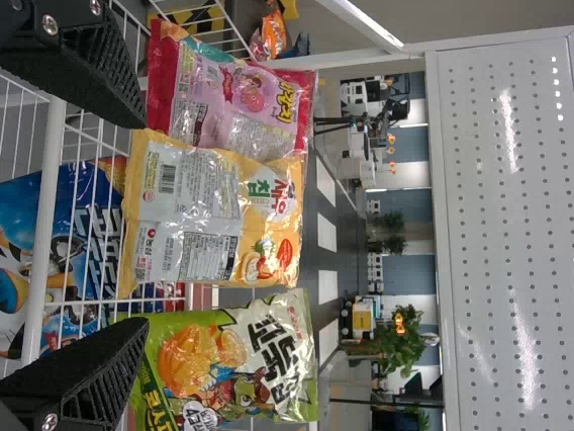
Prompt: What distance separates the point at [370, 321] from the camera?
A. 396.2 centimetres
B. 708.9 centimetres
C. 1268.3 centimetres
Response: B

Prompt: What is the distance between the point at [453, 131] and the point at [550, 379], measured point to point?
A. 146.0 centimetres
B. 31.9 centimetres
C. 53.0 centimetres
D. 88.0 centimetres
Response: B

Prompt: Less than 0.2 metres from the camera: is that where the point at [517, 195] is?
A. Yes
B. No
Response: B

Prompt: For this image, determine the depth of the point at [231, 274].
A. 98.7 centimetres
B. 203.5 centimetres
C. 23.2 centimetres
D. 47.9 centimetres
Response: D

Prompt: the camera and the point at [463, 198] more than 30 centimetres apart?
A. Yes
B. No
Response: A

